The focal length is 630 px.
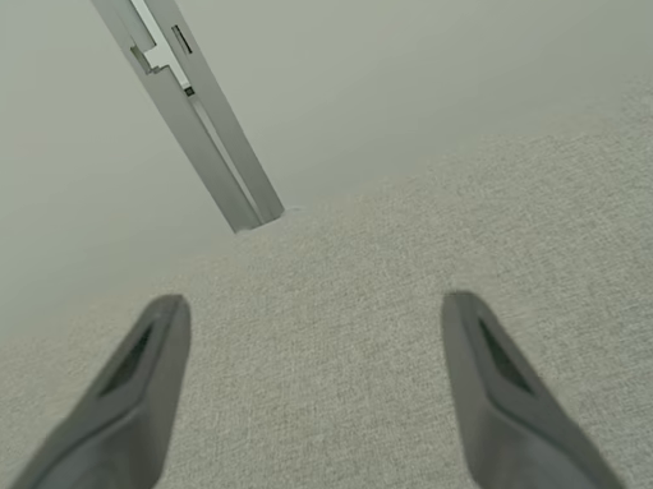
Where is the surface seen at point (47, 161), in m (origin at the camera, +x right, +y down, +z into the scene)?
(-0.349, -0.104, 0.775)

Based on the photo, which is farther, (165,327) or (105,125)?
(105,125)

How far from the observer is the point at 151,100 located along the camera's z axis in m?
0.742

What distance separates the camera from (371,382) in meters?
0.286

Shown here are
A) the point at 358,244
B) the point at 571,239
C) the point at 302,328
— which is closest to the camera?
the point at 571,239

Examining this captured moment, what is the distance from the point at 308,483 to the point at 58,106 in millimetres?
636

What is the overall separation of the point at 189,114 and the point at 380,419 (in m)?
0.570

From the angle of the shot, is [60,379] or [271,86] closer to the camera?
[60,379]

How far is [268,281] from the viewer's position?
404 mm

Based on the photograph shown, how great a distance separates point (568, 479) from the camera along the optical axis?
7.3 centimetres

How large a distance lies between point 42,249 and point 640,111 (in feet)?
2.382

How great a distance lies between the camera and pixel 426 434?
251 mm

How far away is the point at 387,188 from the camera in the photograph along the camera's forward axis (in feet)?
1.505

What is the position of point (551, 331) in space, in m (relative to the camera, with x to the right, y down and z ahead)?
(0.094, 0.037, 0.270)

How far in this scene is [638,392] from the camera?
0.230 m

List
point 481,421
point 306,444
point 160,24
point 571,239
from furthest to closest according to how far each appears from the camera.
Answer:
point 160,24
point 571,239
point 306,444
point 481,421

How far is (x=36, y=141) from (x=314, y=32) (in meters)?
0.364

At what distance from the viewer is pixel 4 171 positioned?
0.778 metres

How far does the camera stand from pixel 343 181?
0.796 meters

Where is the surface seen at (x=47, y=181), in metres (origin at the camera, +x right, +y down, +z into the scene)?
(-0.354, -0.080, 0.786)

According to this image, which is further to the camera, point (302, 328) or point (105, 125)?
point (105, 125)

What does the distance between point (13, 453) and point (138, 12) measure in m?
0.513

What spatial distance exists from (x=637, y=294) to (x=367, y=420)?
4.88 inches
